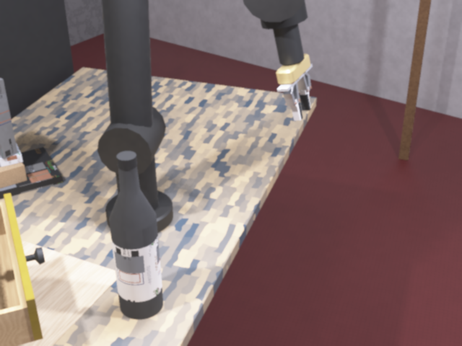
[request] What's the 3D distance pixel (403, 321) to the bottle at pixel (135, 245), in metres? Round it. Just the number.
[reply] 1.6
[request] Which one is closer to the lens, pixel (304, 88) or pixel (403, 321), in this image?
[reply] pixel (304, 88)
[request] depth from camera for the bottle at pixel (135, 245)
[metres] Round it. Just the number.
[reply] 1.1
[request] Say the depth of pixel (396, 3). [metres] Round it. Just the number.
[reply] 3.8
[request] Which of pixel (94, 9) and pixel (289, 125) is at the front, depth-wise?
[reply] pixel (289, 125)
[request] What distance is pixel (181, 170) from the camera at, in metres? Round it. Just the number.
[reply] 1.6
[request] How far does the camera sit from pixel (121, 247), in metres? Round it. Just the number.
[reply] 1.1
